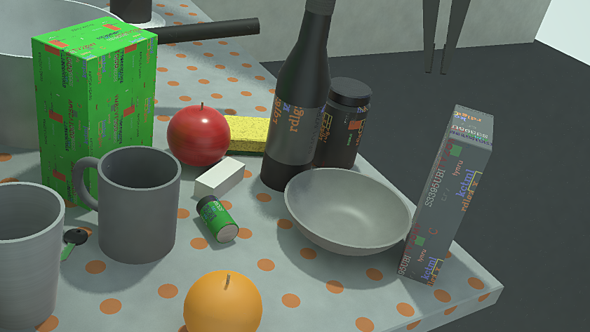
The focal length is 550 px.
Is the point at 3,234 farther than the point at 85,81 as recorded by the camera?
No

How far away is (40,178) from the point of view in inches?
23.40

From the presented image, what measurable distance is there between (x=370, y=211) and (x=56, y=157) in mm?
343

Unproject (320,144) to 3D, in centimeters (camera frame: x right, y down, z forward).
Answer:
(3.3, -2.7, 69.5)

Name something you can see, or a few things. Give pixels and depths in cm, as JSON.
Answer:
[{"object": "bowl", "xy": [346, 211], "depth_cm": 64.0}, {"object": "bottle", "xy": [299, 97], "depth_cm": 58.9}, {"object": "box", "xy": [447, 193], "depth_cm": 50.8}, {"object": "cup", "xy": [24, 260], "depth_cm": 38.8}]

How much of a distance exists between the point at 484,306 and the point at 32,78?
54.5 cm

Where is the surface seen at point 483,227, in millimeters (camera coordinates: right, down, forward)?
(808, 264, 2333)

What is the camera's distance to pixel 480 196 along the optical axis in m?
2.547

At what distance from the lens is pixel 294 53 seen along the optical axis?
58.4cm

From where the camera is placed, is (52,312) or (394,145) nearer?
(52,312)

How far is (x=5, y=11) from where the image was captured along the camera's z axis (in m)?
0.712

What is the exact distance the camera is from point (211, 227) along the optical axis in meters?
0.555

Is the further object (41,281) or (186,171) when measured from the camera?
(186,171)

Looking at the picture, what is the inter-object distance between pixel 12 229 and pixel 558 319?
6.428 feet

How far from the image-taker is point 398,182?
2.512 meters

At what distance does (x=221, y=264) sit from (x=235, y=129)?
227 millimetres

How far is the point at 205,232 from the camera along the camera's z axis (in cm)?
57.0

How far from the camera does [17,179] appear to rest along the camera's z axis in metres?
0.587
